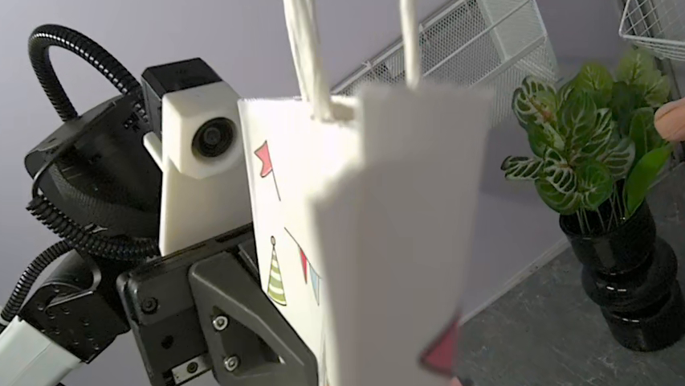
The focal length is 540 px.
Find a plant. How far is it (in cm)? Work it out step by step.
Position in the image: (589, 124)
Endpoints: (526, 79), (659, 173)
Apparent span = sqrt((659 - 526)^2 + (173 - 79)^2) = 163 px
Actual span: about 15.6 cm
Distance = focal length * actual span / apparent span = 540 * 15.6 / 163 = 51.7 cm
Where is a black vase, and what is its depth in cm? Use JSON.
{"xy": [626, 258], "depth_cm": 58.0}
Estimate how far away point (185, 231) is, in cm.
23.4
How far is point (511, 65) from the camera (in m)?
0.609
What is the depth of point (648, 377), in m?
0.617
